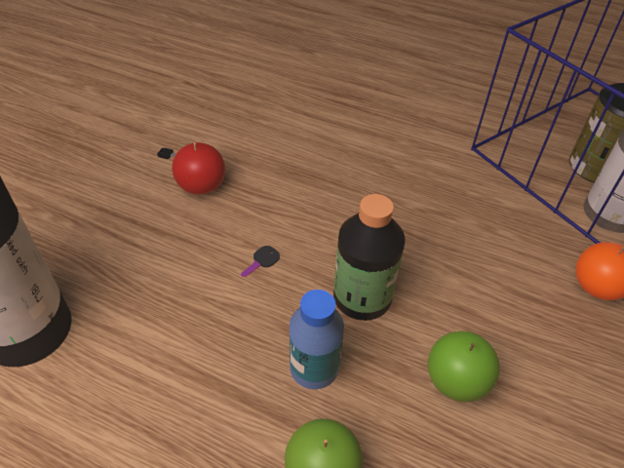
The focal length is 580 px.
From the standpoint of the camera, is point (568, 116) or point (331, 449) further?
point (568, 116)

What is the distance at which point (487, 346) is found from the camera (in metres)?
0.529

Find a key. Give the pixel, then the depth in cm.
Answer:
(262,259), 65.7 cm

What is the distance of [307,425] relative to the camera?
480 mm

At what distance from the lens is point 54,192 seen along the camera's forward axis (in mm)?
723

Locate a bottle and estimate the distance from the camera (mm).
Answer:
(316, 340), 497 mm

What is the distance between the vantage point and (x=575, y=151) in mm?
760

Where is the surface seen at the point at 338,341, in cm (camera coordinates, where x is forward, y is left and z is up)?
(50.9, -2.4, -9.5)

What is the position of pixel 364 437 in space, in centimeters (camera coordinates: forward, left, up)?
(52.7, -4.8, -18.5)

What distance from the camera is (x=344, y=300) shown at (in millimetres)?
598

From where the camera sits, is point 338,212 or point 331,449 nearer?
point 331,449

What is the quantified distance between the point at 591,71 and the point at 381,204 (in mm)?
603

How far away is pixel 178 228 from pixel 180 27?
0.465m

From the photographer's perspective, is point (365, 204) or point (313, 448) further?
point (365, 204)

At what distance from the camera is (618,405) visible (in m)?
0.554

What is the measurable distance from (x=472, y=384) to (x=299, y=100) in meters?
0.506

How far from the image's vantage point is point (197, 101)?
0.853 meters

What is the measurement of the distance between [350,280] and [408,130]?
33.4 cm

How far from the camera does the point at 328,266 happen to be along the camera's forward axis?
65.6 centimetres
